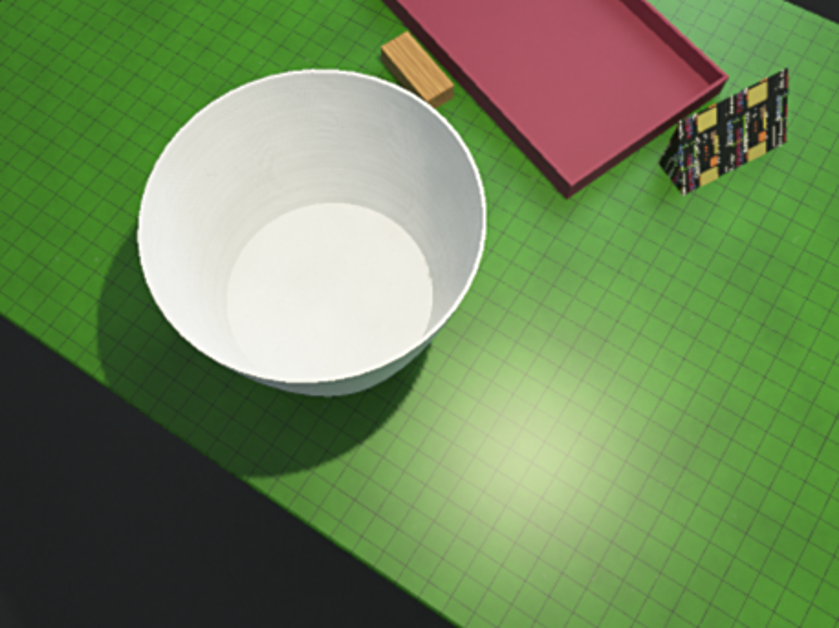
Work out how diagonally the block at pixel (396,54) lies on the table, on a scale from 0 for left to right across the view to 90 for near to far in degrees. 55
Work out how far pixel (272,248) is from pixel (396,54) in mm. 221
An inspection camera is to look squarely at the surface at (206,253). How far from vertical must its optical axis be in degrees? 76
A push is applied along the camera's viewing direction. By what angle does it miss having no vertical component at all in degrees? 69
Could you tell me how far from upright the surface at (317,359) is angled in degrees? 90
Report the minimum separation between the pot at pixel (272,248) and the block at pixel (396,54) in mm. 105
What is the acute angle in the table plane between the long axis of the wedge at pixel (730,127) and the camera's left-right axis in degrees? 29
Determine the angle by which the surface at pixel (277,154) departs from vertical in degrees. 13
